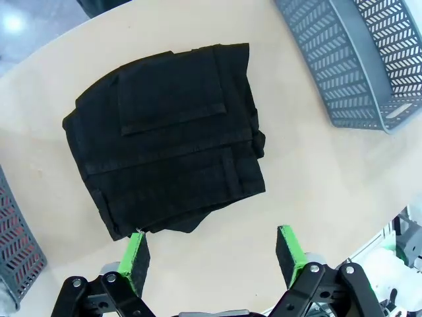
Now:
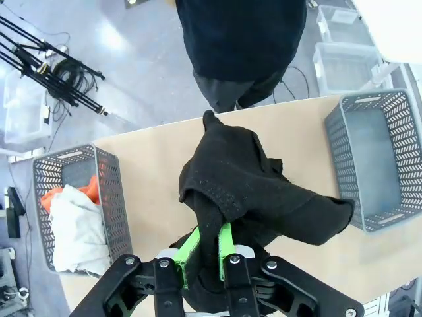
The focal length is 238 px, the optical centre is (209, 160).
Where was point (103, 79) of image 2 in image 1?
out of view
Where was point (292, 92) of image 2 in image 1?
hidden
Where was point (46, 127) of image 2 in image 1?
out of view
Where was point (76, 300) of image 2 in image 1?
out of view
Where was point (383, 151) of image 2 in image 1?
[356, 29]
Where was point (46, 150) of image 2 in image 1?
out of view
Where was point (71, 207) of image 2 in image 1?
out of view
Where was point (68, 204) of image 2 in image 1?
out of view
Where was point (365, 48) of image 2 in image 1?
out of view
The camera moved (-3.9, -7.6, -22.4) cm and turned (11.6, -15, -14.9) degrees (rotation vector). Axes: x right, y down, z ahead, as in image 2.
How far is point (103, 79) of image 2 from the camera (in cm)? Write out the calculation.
Match in image 1: out of view, so can't triangulate
Estimated depth: about 163.7 cm
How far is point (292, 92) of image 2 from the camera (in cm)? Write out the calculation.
Match in image 1: hidden, so can't triangulate
Estimated depth: about 147.1 cm
